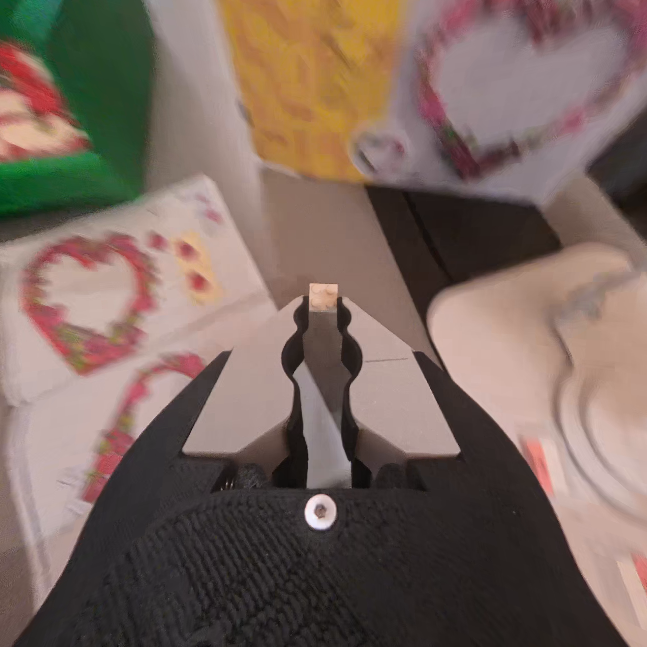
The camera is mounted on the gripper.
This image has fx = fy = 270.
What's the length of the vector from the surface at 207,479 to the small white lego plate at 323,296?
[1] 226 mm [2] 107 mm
[2] 107 mm
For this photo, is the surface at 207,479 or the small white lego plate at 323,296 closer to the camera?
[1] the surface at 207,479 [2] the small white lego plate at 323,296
[1] the surface at 207,479
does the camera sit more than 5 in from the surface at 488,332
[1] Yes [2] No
[1] Yes
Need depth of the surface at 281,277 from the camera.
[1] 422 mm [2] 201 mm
[2] 201 mm
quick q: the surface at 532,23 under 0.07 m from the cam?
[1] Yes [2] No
[2] No
